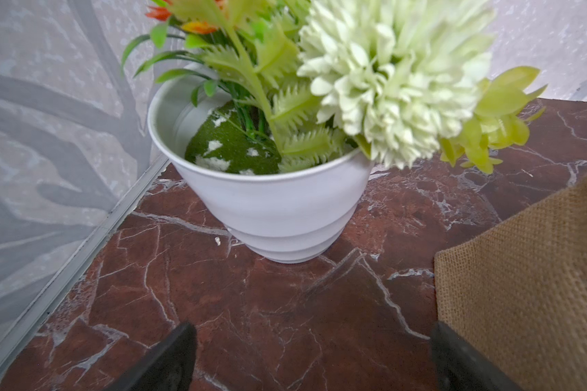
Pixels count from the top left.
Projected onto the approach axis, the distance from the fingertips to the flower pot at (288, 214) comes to 3 cm.
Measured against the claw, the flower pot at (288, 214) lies left.
